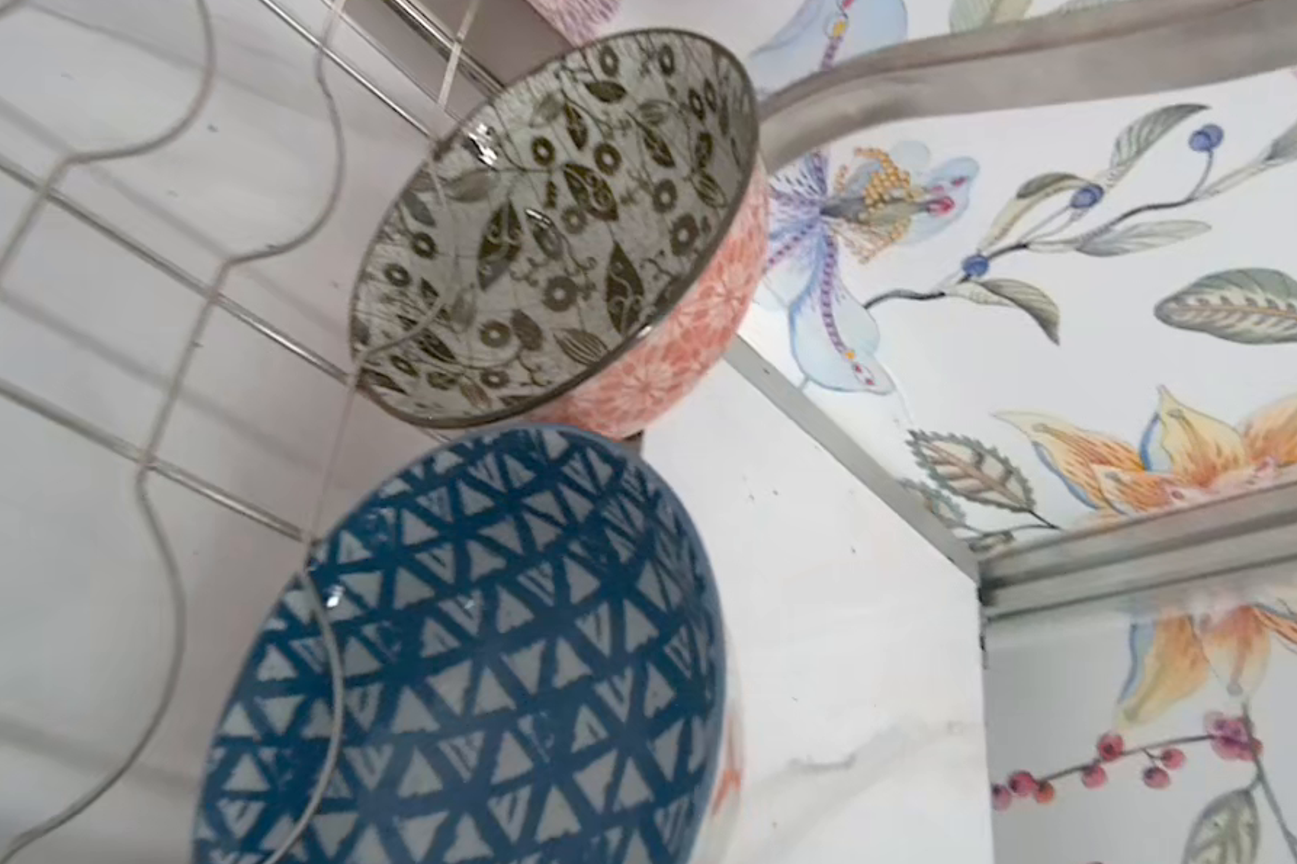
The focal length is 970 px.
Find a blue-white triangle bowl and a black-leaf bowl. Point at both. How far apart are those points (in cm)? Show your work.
Blue-white triangle bowl: at (461, 776), depth ≈ 21.3 cm
Black-leaf bowl: at (558, 217), depth ≈ 29.3 cm
Offset in the image plane ≈ 13.0 cm
Depth offset = 29.3 - 21.3 = 8.0 cm
Straight-line distance = √(offset in the image plane² + depth offset²) = √(13.0² + 8.0²) = 15.3 cm
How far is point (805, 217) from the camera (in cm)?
45.4
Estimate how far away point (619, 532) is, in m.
0.197
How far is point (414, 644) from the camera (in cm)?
22.5
